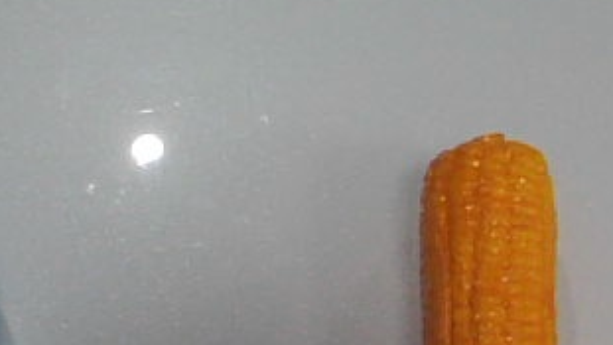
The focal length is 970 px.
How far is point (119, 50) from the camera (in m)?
0.39
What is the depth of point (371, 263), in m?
0.34
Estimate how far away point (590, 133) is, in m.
0.36
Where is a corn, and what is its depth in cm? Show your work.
Pixel: (487, 209)
Edges: (422, 279), (554, 276)
Size in pixels = √((554 - 422)² + (279 - 276)²) = 132 px
Physical size ≈ 4.0 cm
Depth = focal length · physical size / size in pixels = 970 · 4.0 / 132 = 29.4 cm
